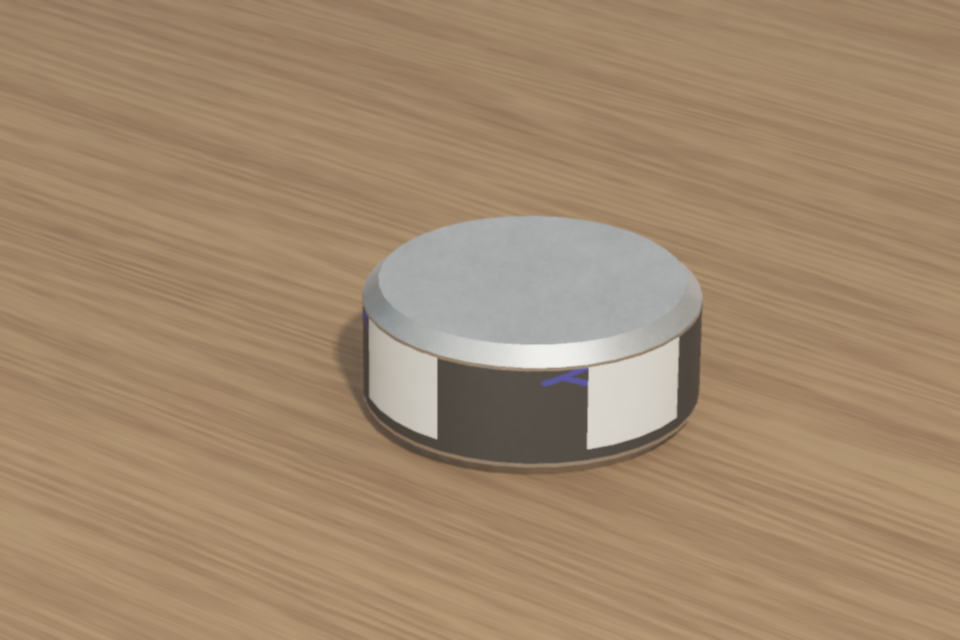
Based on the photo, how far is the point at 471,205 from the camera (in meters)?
1.022

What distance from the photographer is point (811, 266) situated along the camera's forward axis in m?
0.985

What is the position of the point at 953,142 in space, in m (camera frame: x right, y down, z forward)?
(0.141, -0.053, 1.066)

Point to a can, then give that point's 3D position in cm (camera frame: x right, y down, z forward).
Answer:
(531,344), at (1.2, 0.6, 85.9)

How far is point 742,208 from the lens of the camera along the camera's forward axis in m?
1.021

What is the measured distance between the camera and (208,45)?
1.135 meters

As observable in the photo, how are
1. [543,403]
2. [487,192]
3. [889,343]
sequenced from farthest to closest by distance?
[487,192], [889,343], [543,403]

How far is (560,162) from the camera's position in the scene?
105.0 cm

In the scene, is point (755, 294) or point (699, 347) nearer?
point (699, 347)

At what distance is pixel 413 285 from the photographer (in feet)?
2.917

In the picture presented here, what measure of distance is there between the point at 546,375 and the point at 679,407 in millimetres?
43

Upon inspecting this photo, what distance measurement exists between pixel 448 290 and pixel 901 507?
4.88 inches

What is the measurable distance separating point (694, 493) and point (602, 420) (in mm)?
28

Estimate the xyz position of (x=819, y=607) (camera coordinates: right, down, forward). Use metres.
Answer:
(0.077, 0.066, 0.816)

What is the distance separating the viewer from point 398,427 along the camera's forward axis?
88.1 centimetres

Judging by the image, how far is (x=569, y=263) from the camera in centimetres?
90.1

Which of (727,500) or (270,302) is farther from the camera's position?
(270,302)
